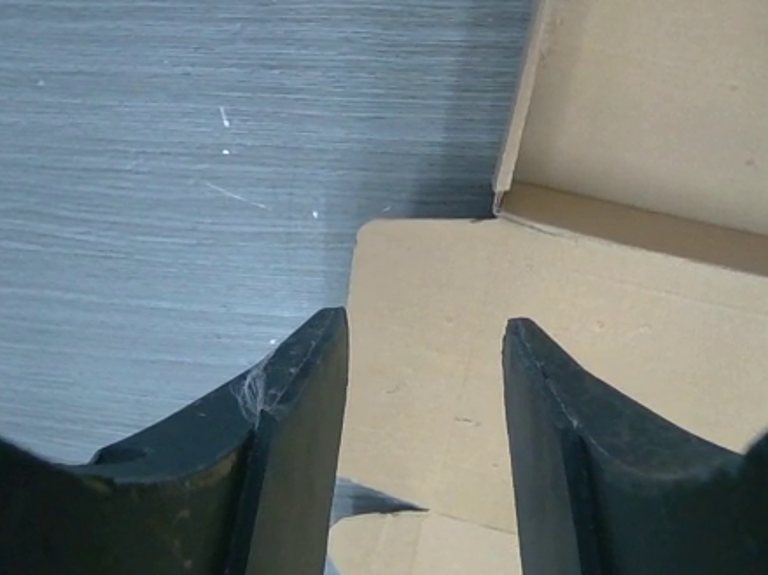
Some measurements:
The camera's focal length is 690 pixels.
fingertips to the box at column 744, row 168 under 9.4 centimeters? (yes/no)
No
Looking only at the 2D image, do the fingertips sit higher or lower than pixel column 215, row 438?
Higher
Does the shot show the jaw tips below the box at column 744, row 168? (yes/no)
Yes
